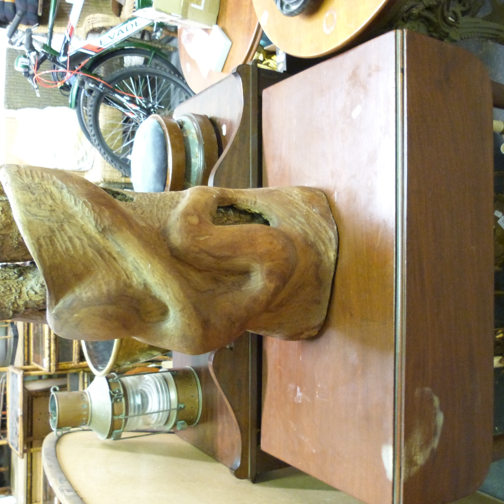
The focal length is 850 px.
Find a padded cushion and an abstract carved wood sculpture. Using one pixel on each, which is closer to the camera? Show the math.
Padded cushion: pixel (149, 158), depth ~ 241.2 cm
Abstract carved wood sculpture: pixel (177, 260), depth ~ 168.2 cm
Compare the depths: 168.2 < 241.2
Answer: abstract carved wood sculpture
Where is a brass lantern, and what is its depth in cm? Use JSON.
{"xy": [131, 404], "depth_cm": 244.3}
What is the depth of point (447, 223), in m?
1.770
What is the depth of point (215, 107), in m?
2.392
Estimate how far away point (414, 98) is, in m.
1.726
